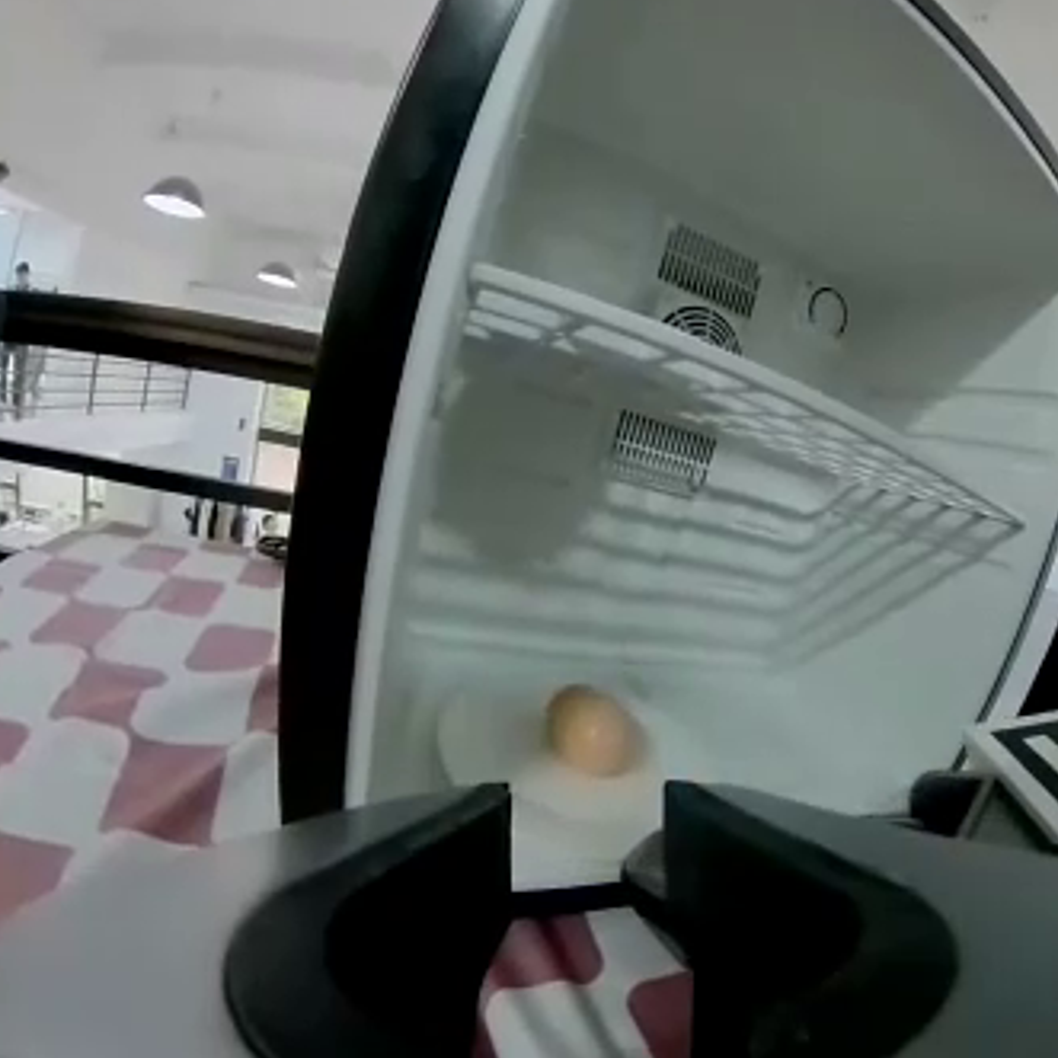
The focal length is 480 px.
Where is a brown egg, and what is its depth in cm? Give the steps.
Position in the image: (596, 736)
Opposite edges: (548, 730), (637, 730)
Size in pixels = 637 − 548 = 89 px
True size ≈ 4.6 cm
Depth = focal length × true size / size in pixels = 480 × 4.6 / 89 = 24.8 cm
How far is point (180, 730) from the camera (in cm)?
23.6
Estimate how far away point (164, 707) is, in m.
0.247
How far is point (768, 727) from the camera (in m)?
0.342
